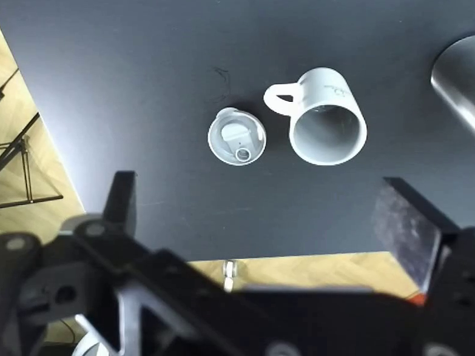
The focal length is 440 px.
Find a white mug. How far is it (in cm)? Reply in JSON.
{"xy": [326, 135], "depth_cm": 58.3}
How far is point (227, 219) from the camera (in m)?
0.78
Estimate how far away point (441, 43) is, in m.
0.56
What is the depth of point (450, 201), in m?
0.67
